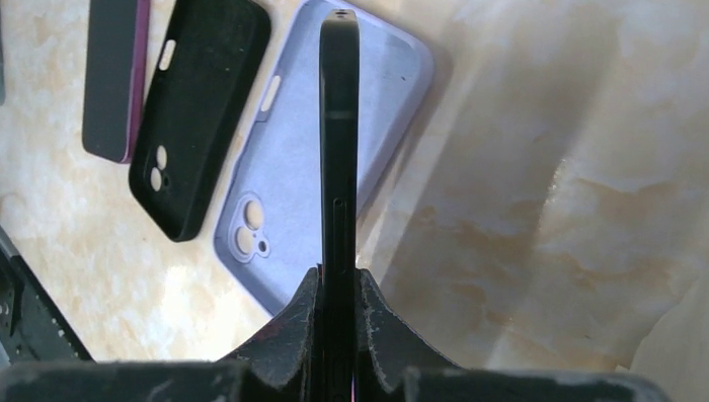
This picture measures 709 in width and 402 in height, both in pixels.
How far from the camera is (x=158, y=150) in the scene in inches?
11.76

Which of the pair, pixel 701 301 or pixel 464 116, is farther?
pixel 464 116

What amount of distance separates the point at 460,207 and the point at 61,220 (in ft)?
1.29

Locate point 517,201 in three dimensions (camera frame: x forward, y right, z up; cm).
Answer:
(16.0, 5.9, 0.0)

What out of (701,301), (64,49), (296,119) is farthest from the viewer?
(64,49)

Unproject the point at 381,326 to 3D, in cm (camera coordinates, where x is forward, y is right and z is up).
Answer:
(9.2, 0.6, -2.7)

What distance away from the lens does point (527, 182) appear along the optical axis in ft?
0.52

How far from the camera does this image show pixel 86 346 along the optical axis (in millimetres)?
390

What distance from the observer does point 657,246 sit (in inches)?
5.30

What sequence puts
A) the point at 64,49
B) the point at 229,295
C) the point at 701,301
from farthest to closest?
the point at 64,49
the point at 229,295
the point at 701,301

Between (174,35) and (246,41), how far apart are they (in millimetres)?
66

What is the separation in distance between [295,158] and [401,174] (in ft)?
0.20

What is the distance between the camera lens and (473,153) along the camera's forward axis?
169mm

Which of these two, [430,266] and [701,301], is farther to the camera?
[430,266]

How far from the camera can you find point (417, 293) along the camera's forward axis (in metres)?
0.19

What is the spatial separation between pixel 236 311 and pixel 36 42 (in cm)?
35.5

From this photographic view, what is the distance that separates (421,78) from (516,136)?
45mm

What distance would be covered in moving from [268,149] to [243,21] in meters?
0.07

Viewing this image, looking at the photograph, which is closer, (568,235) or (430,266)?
(568,235)

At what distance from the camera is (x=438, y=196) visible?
0.18 meters

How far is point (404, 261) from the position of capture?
18.9cm

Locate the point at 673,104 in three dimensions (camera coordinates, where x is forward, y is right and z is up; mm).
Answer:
(132, 96, 29)

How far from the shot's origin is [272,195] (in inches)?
9.11
